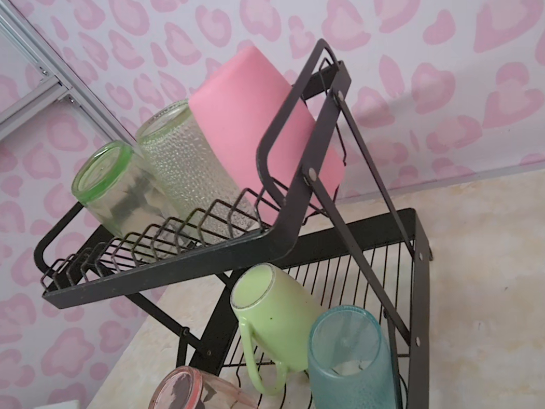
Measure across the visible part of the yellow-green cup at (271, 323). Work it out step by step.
True size: about 8.7 cm
Endpoints: (243, 350), (307, 291)
Apparent size = sqrt((307 - 243)^2 + (350 - 291)^2) = 87 px
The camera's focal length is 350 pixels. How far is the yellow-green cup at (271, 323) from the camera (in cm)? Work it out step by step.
Depth = focal length * true size / apparent size = 350 * 8.7 / 87 = 35.0 cm
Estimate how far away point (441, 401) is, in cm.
32.3
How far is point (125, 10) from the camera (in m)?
0.550
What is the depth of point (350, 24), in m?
0.440
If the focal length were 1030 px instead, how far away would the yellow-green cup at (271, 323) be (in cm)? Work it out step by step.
Depth = focal length * true size / apparent size = 1030 * 8.7 / 87 = 103.0 cm
